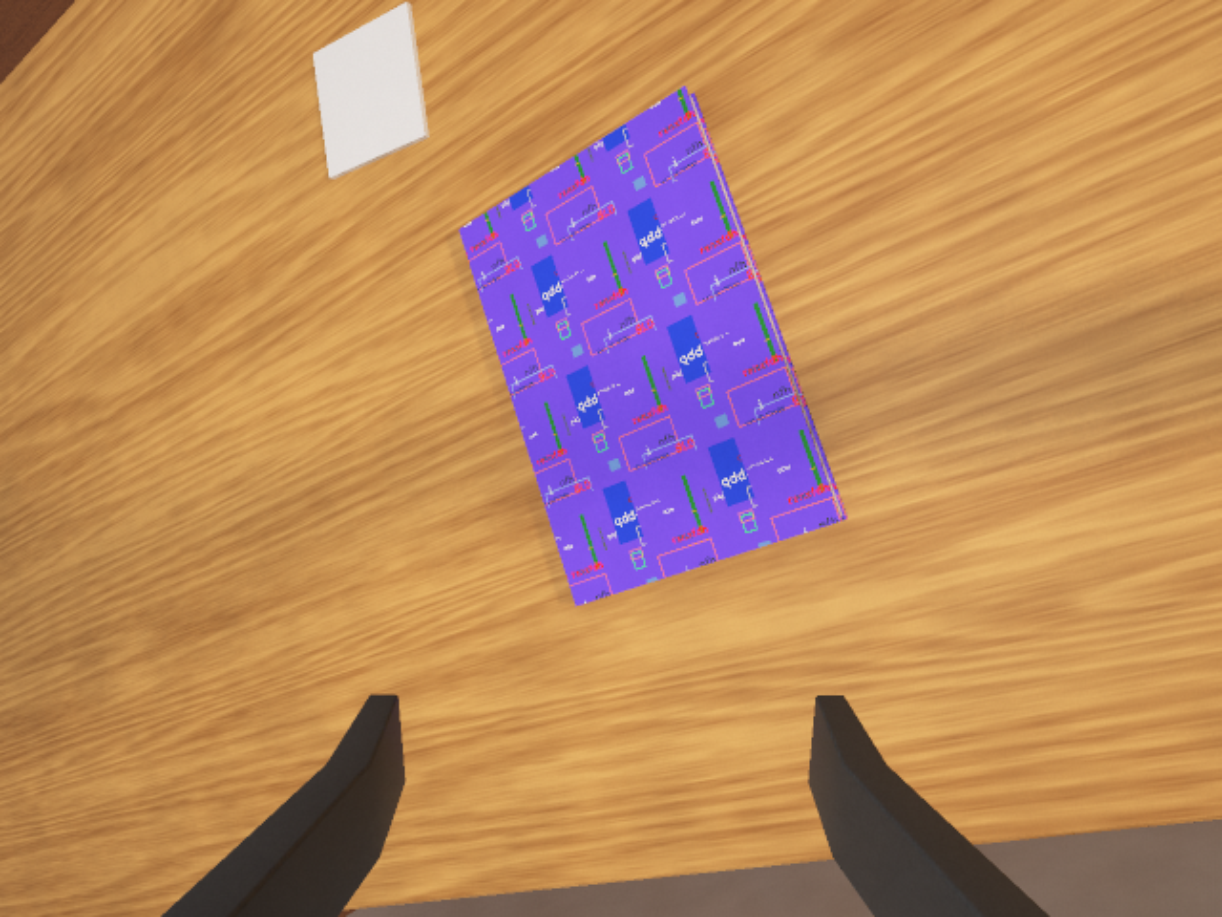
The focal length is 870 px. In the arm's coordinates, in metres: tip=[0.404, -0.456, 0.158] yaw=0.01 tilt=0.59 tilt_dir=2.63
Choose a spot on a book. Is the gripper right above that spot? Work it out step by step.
Book: pixel (648, 360)
Where the gripper would land: (904, 556)
Error right in the image ≈ -0.118 m
Error up in the image ≈ 0.087 m
Image right, in the arm's axes = (cos(yaw), sin(yaw)) = (cos(0.01), sin(0.01)) = (1.000, 0.010)
Image up, in the arm's axes = (-sin(yaw), cos(yaw)) = (-0.010, 1.000)
Move = error right × image right + error up × image up = -0.118 × (1.000, 0.010) + 0.087 × (-0.010, 1.000) = (-0.119, 0.086) m
Goal = tip + move = (0.404, -0.456) + (-0.119, 0.086) = (0.285, -0.370) m
Distance to move = √((-0.119)² + 0.086²) = 0.147 m
Lined up (within 0.02 m)? 0.147 ≥ 0.02, so no
